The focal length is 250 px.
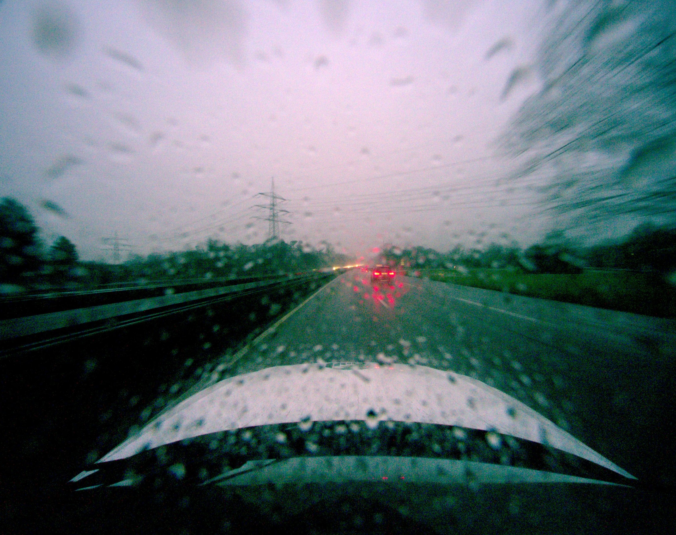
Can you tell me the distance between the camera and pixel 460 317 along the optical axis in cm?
765

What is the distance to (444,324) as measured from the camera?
6.76 metres

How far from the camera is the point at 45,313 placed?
2.91 meters

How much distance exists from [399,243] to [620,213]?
37884 millimetres

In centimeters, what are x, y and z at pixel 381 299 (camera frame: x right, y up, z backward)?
(181, -154, -1171)

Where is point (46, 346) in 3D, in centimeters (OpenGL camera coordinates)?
(-348, -93, -297)

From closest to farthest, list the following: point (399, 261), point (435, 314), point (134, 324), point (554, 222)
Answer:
point (134, 324)
point (435, 314)
point (554, 222)
point (399, 261)

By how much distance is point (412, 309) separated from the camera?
921 cm

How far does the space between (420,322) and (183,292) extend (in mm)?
5802

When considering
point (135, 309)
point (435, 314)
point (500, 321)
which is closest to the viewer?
point (135, 309)

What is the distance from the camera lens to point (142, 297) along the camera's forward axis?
430cm

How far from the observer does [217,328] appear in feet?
20.6

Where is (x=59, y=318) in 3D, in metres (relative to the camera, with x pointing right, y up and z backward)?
(-3.55, -0.65, -3.16)

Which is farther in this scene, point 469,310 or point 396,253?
point 396,253

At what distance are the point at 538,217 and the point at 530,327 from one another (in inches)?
508

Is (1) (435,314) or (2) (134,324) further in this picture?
(1) (435,314)

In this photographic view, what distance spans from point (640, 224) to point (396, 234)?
4119cm

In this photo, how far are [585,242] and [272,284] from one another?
63.1 feet

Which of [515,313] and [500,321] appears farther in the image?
[515,313]

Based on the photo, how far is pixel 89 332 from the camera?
3709 mm

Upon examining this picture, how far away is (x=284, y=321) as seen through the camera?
7416mm

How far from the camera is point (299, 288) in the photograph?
1790cm

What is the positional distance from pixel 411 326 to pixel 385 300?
5.09 metres
